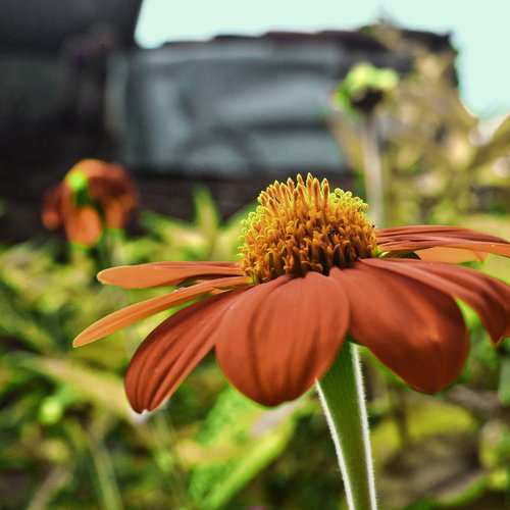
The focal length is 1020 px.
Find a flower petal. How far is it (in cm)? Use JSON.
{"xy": [152, 307], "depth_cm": 14.2}
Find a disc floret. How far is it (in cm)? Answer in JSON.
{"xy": [304, 231], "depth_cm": 16.1}
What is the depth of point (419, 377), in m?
0.119
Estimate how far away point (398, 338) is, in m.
0.121
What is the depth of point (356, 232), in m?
0.158
